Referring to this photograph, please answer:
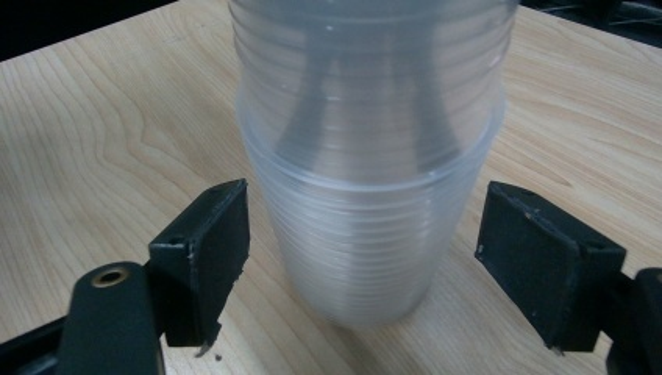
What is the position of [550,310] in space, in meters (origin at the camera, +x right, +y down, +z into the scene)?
(0.047, 0.026, 0.072)

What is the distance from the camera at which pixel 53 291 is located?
0.16 m

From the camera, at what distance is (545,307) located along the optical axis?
0.242ft

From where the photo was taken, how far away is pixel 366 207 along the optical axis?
0.08 meters

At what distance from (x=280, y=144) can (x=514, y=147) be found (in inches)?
7.27

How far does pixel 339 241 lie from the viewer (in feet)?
0.30

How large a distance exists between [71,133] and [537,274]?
0.946 ft

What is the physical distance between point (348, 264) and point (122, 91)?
26.0cm

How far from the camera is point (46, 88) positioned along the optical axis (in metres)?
0.28

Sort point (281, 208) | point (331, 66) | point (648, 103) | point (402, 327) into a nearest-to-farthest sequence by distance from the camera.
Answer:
point (331, 66)
point (281, 208)
point (402, 327)
point (648, 103)

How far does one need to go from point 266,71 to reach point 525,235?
0.07 metres

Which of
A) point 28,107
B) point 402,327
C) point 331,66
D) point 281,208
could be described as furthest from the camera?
point 28,107

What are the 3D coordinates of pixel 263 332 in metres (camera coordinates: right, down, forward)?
(-0.029, 0.063, 0.148)

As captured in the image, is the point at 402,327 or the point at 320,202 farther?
the point at 402,327

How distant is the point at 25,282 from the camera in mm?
168

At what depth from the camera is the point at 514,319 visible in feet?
0.48

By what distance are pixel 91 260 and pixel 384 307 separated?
0.15 m

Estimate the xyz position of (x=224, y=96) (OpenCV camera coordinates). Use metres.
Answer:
(-0.081, -0.070, 0.259)

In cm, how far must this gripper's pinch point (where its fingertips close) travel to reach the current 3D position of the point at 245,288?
8.1

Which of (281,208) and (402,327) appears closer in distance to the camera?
(281,208)

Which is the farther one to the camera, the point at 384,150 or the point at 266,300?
the point at 266,300

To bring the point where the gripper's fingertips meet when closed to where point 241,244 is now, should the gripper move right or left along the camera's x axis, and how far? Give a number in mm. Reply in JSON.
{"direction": "left", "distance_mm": 34}

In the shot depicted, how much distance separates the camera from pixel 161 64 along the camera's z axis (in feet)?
0.96

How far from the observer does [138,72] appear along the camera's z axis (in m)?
0.28

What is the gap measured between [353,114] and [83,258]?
0.18m

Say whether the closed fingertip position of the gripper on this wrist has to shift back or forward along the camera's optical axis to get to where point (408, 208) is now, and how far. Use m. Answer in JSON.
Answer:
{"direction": "back", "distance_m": 0.030}

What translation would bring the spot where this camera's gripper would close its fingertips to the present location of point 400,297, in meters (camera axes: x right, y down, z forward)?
(0.018, 0.035, 0.016)
